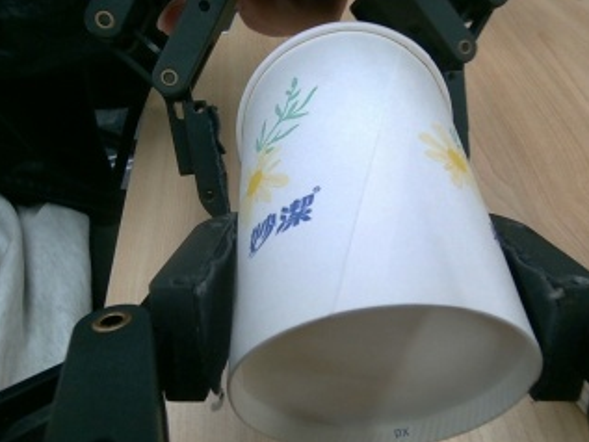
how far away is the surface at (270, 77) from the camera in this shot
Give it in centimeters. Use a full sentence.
The surface at (270, 77) appears at a camera distance of 10.1 cm.
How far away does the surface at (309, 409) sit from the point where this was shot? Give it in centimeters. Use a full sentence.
The distance from the camera to the surface at (309, 409) is 8.1 cm.
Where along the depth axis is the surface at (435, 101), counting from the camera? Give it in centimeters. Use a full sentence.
In camera coordinates, the surface at (435, 101) has a depth of 9.1 cm.
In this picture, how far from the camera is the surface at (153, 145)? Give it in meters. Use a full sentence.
In camera coordinates, the surface at (153, 145) has a depth of 0.334 m.
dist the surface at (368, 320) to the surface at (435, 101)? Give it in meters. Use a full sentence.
The direct distance between the surface at (368, 320) and the surface at (435, 101) works out to 0.055 m.
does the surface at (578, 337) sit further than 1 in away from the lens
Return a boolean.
true
